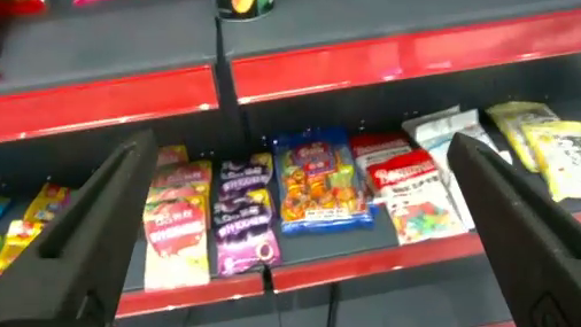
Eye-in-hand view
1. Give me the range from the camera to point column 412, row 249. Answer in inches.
26.2
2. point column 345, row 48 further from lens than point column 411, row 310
no
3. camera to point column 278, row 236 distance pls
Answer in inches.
26.5
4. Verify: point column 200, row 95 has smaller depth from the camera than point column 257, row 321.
yes
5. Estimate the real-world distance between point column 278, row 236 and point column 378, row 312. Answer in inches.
19.0
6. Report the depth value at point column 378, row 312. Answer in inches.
39.1
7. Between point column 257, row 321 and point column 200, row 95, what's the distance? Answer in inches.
29.8
